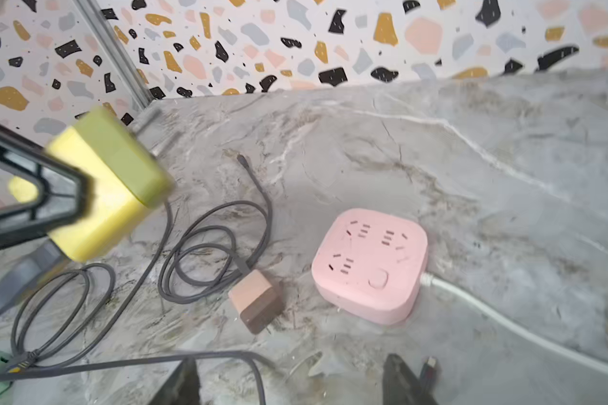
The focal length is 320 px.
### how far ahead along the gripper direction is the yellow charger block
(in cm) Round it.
5 cm

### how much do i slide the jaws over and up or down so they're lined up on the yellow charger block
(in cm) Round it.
6 cm to the left and 3 cm up

